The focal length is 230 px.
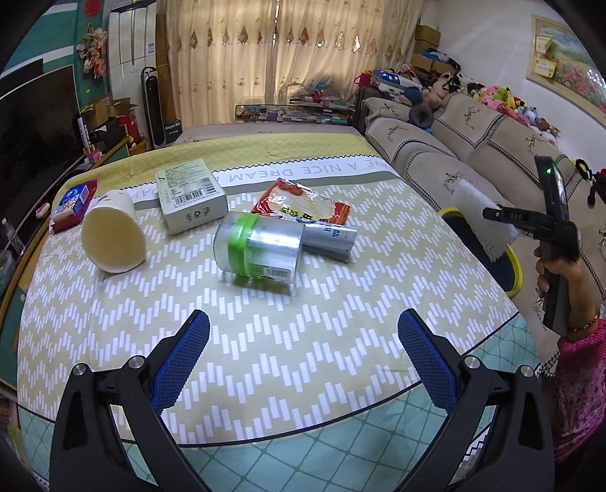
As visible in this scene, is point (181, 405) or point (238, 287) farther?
point (238, 287)

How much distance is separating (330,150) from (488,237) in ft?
1.02

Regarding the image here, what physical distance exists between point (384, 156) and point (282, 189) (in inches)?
64.55

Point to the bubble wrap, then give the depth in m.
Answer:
(479, 223), 0.300 m

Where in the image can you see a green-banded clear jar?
(258, 251)

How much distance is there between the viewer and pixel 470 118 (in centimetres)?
128.7

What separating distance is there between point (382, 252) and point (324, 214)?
8.2cm

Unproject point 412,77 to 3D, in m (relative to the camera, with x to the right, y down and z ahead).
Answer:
(1.241, -1.908, 1.843)

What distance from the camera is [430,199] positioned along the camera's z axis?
1.12 m

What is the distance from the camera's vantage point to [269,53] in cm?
192.5

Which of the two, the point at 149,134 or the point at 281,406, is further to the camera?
the point at 149,134

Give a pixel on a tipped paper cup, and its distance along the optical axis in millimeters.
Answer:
(114, 234), 169 millimeters

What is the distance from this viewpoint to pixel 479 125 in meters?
1.22

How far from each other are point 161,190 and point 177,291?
0.441 ft

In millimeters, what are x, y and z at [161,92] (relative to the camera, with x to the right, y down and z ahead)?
(-1460, -1654, 1704)

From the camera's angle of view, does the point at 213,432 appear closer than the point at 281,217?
Yes

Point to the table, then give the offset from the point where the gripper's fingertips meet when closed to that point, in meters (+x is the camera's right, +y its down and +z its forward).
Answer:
(265, 341), offset (-0.027, 0.036, 0.039)

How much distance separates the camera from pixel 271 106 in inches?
86.03

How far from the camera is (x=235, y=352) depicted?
161 millimetres

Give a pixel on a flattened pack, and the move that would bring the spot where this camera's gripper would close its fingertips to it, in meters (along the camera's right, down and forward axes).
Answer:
(330, 238), offset (0.028, -0.045, 0.088)

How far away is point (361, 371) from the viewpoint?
15.7 cm

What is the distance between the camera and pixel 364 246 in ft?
0.82

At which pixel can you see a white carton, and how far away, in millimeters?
(191, 195), 238 millimeters
